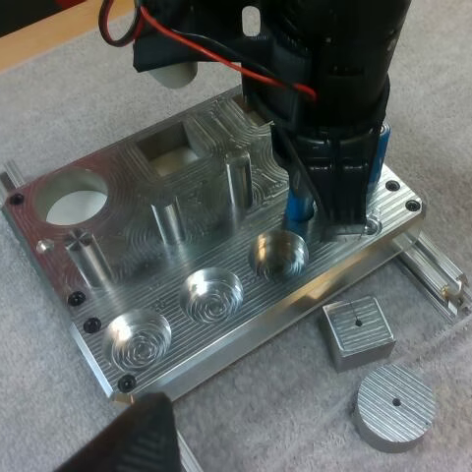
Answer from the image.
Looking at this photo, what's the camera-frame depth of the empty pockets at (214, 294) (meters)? The depth is 0.385 m.
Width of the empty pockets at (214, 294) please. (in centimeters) I'd say 4.0 cm.
